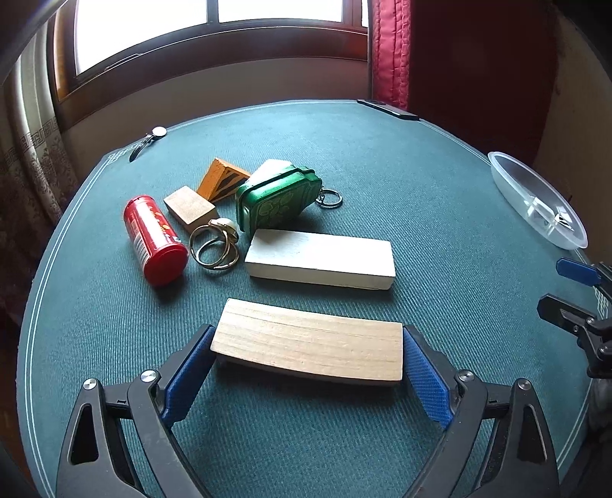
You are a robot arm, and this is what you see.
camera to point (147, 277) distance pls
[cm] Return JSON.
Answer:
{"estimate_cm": 12}
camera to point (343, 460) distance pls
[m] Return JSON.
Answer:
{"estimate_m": 0.08}
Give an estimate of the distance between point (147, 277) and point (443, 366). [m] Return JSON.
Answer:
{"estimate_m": 0.16}
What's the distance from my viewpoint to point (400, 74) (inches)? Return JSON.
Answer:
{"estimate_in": 18}
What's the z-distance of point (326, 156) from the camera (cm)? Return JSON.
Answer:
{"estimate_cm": 25}
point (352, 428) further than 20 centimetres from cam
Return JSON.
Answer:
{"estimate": false}
